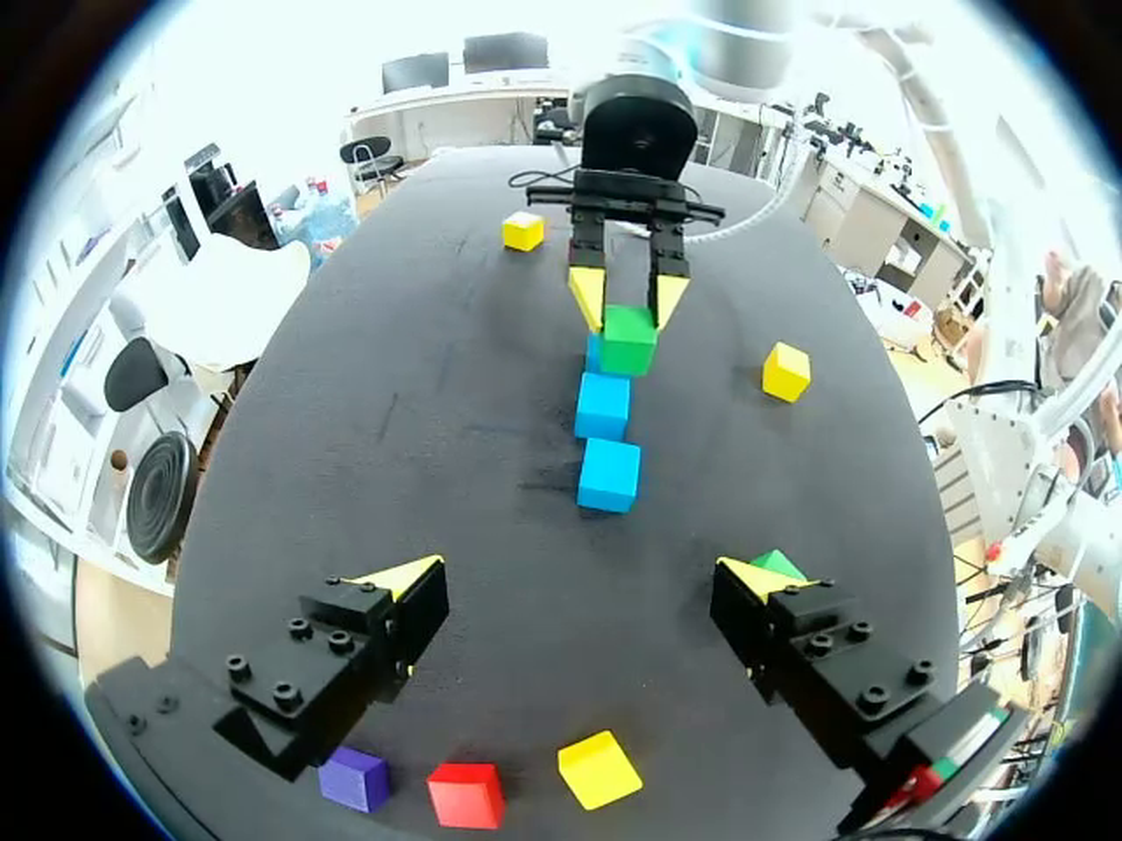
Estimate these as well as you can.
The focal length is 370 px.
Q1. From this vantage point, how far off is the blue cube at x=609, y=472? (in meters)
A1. I'd estimate 0.194 meters.

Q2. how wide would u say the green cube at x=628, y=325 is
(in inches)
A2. My estimate is 1.2 inches.

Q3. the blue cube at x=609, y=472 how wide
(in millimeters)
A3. Somewhere near 31 millimeters.

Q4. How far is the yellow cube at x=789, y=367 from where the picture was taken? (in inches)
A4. Looks like 9.6 inches.

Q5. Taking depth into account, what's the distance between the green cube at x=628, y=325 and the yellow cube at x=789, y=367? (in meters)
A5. It's about 0.137 meters.

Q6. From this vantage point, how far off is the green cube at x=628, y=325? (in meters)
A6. It's 0.206 meters away.

